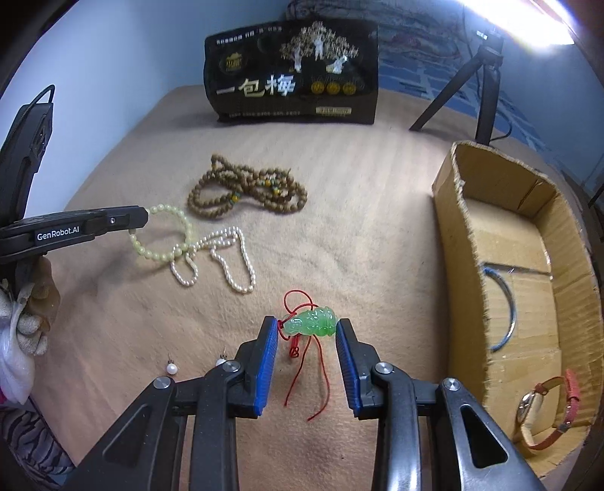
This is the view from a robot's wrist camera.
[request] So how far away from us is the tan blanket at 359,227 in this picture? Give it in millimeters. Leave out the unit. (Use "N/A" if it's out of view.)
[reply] 190
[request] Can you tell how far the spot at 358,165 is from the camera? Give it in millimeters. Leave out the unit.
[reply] 227
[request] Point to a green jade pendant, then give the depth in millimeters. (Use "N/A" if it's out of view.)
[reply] 312,321, 121 millimetres
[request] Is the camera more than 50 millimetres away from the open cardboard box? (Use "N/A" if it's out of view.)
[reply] Yes.
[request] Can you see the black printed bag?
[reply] Yes.
